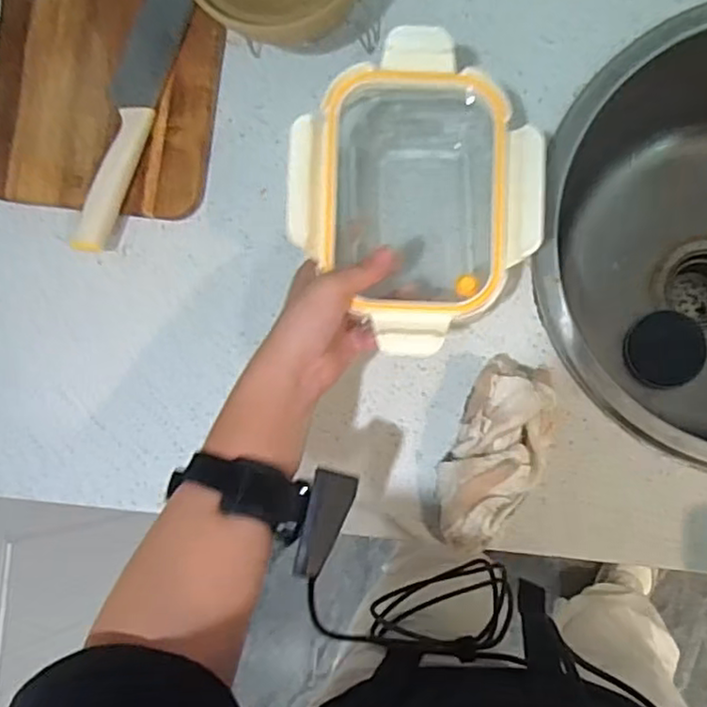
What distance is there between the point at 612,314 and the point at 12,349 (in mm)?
602

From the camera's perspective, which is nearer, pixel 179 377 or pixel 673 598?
pixel 179 377

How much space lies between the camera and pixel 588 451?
520 millimetres

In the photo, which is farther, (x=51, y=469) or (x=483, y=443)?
(x=51, y=469)

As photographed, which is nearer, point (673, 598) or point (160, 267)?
point (160, 267)

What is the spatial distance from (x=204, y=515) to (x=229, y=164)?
34.5cm

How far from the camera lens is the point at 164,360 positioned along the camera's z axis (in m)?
0.625

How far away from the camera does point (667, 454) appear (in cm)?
50.8

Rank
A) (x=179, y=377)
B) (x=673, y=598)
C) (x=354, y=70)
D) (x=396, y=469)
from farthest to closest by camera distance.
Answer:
(x=673, y=598), (x=179, y=377), (x=396, y=469), (x=354, y=70)

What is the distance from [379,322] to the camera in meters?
0.458

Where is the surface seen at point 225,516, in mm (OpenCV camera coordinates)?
(-74, 96, 386)

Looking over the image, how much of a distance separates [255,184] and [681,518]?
1.506 ft

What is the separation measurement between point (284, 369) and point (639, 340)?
17.67 inches

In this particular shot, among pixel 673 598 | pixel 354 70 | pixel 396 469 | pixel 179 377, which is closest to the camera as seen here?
pixel 354 70

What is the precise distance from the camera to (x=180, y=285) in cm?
62.7

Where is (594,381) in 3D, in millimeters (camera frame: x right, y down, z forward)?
(200, 23, 531)

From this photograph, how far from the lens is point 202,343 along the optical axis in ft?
2.020

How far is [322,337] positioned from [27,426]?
0.358m

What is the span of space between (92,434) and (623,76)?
0.560 m

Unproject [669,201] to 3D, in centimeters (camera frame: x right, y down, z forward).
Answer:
(34.1, -16.3, 70.1)

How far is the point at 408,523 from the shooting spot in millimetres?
549

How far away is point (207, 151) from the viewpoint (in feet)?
2.008

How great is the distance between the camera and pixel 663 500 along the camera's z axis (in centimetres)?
50.3
